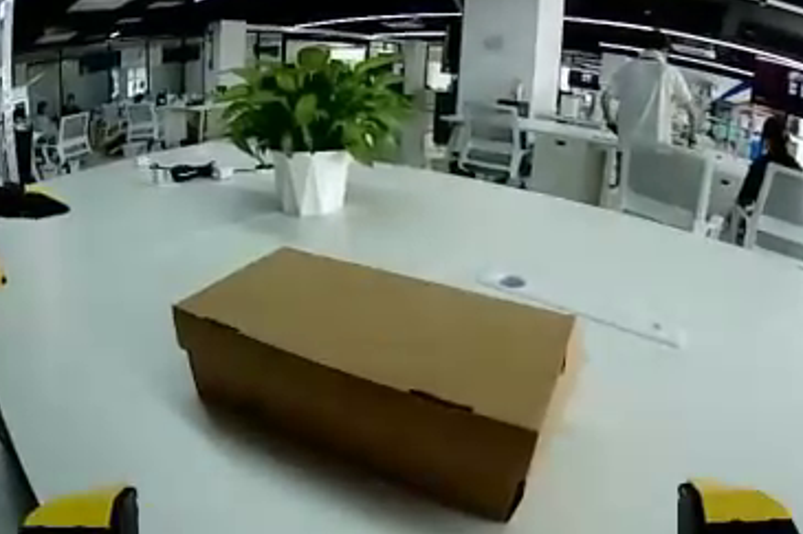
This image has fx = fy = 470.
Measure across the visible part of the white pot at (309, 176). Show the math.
Actual size: about 13.9 cm
Edge pixels: (276, 183), (346, 183)
Apparent size = 346 - 276 = 70 px
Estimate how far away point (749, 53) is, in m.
4.397
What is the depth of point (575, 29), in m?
5.612
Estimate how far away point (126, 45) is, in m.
5.286
